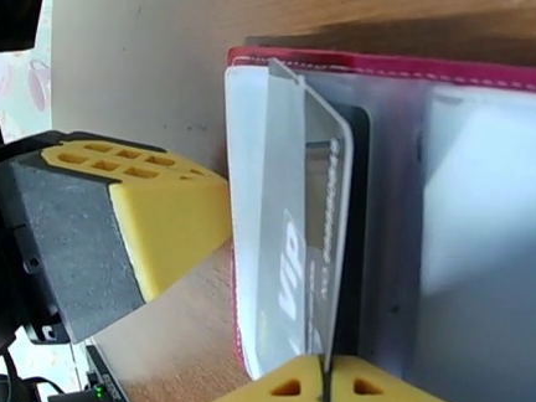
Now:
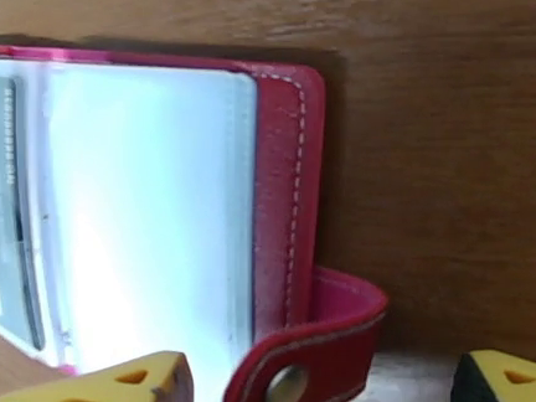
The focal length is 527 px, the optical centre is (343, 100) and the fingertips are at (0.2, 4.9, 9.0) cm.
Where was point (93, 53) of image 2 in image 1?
[507, 71]
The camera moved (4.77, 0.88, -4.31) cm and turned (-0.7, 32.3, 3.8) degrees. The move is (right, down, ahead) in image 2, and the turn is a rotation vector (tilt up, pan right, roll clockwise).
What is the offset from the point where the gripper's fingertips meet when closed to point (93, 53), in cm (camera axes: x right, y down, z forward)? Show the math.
Match in image 1: (507, 71)
Lens distortion: too large to triangulate
Depth ~ 12.6 cm
Right of the camera ~ -6.6 cm
Down from the camera ~ -1.2 cm
From the fingertips = (right, down, depth) - fingertips = (-6.6, -1.2, 12.6) - (0.2, 4.9, 9.0) = (-6.8, -6.1, 3.6) cm
Is that point where the fingertips would close? no
